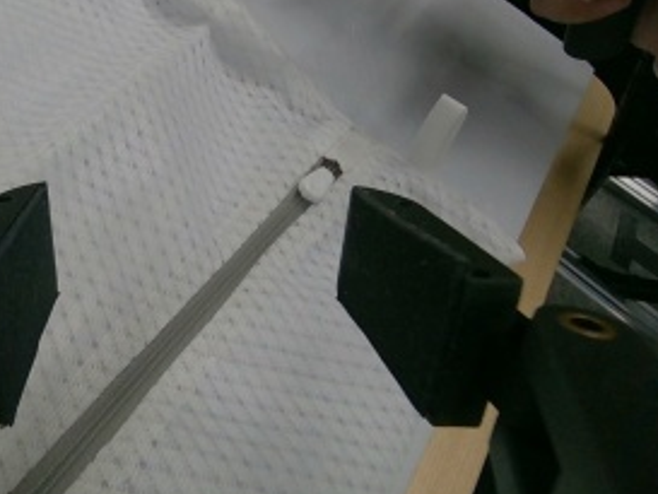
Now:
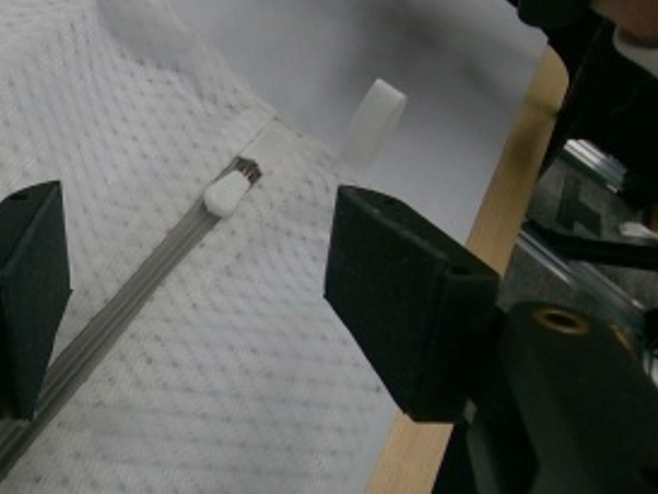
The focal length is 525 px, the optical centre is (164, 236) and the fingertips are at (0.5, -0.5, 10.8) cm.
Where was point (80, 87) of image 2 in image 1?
[199, 98]
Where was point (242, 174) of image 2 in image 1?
[328, 170]
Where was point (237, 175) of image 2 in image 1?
[323, 170]
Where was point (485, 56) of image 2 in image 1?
[533, 84]
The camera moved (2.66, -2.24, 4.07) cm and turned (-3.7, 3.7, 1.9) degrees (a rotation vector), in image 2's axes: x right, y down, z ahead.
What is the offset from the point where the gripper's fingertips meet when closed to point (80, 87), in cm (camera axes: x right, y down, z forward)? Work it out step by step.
In image 1: (199, 98)
Lens distortion: small
Without the rotation = (199, 98) rotated by (3.7, -3.7, -1.9) degrees = (160, 61)
Shift in x = 160 - 80 = 80 px
Pixels from centre = 160 - 164 = -4 px
Depth = (focal length × move right - pixels from centre × move ahead) / shift = (525 × 2.66 - (-4) × 4.07) / 80 = (1396.5 - (-16.28)) / 80 = 1412.78 / 80 = 17.7 cm
Right of the camera = (x - centre x) × depth / focal length = (80 - 164) × 17.7 / 525 = -2.8 cm
Down from the camera = (y - centre y) × depth / focal length = (87 - 236) × 17.7 / 525 = -5.0 cm
Offset = (right, down, depth) - fingertips = (-2.8, -5.0, 17.7) - (0.5, -0.5, 10.8) = (-3.3, -4.5, 6.9) cm
Would closing now pinch that exact spot? no
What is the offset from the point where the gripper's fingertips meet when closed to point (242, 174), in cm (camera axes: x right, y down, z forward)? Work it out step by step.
In image 1: (328, 170)
Lens distortion: small
Without the rotation = (328, 170) rotated by (3.7, -3.7, -1.9) degrees = (290, 132)
Shift in x = 290 - 242 = 48 px
Pixels from centre = 290 - 164 = 126 px
Depth = (focal length × move right - pixels from centre × move ahead) / shift = (525 × 2.66 - 126 × 4.07) / 48 = (1396.5 - 512.82) / 48 = 883.68 / 48 = 18.4 cm
Right of the camera = (x - centre x) × depth / focal length = (242 - 164) × 18.4 / 525 = 2.7 cm
Down from the camera = (y - centre y) × depth / focal length = (174 - 236) × 18.4 / 525 = -2.2 cm
Offset = (right, down, depth) - fingertips = (2.7, -2.2, 18.4) - (0.5, -0.5, 10.8) = (2.2, -1.7, 7.6) cm
Would closing now pinch that exact spot? no
